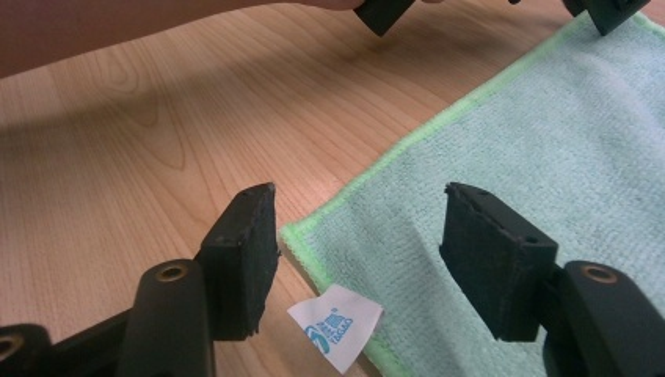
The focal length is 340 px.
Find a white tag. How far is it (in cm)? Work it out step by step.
Pixel: (337, 318)
Endpoints: (315, 342), (362, 296)
Apparent size = sqrt((362 - 315)^2 + (342 - 296)^2) = 66 px
Real size: about 2.1 cm
Distance from the camera = focal length * real size / apparent size = 340 * 2.1 / 66 = 10.8 cm
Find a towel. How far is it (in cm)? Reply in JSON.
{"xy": [551, 137], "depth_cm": 15.9}
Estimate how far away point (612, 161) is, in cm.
14.9
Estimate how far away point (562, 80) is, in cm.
18.5
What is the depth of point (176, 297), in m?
0.06
